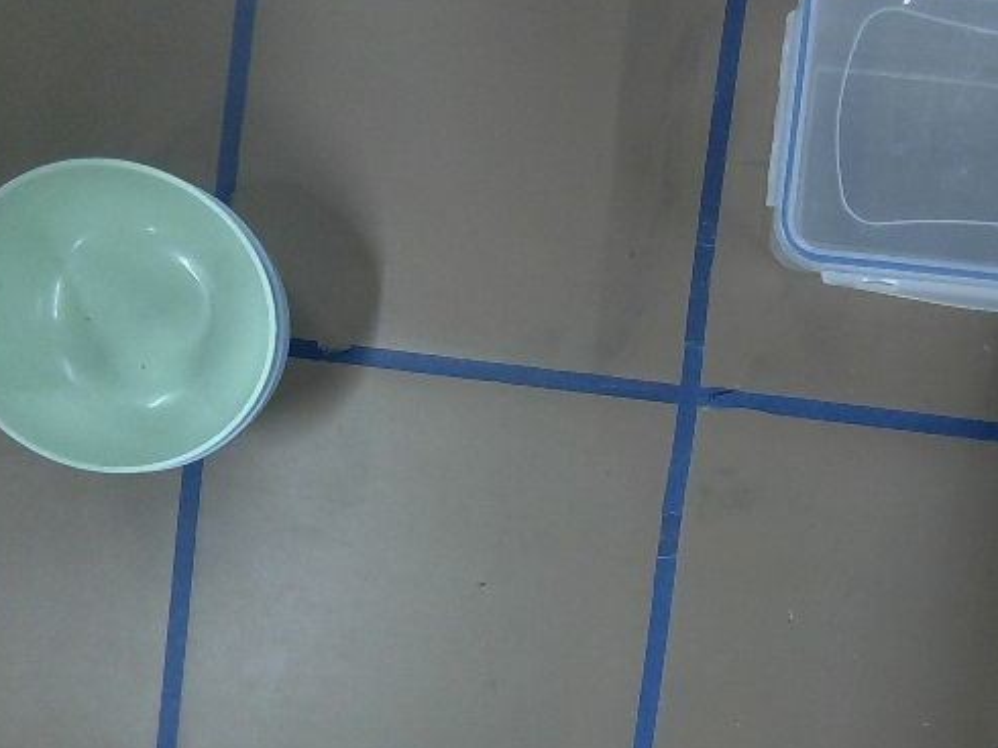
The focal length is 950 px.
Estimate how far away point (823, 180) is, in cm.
40.2
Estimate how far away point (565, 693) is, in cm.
49.3
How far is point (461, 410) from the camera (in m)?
0.485
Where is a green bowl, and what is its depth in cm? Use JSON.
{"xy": [133, 323], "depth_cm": 46.7}
